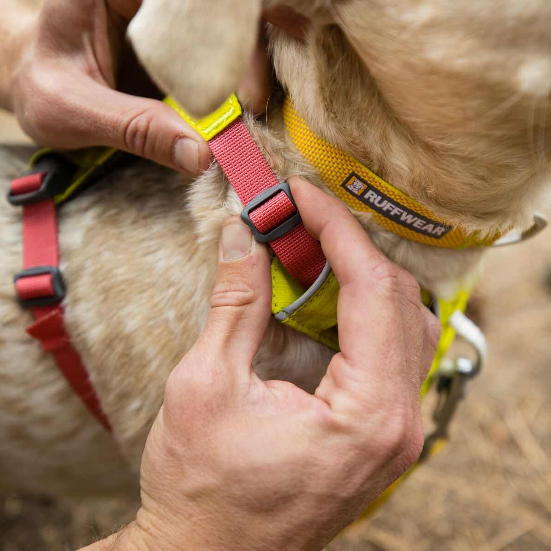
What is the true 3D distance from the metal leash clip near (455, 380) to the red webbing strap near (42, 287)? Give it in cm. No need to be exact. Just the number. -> 23
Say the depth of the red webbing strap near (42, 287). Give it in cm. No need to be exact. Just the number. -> 35
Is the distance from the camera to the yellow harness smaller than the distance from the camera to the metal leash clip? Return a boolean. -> True
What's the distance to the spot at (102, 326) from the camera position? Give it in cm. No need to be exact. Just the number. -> 35
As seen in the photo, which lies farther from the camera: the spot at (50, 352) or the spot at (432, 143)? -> spot at (50, 352)
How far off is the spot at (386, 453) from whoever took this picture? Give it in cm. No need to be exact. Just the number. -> 26
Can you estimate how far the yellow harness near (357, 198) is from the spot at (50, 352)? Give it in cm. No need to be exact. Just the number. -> 18
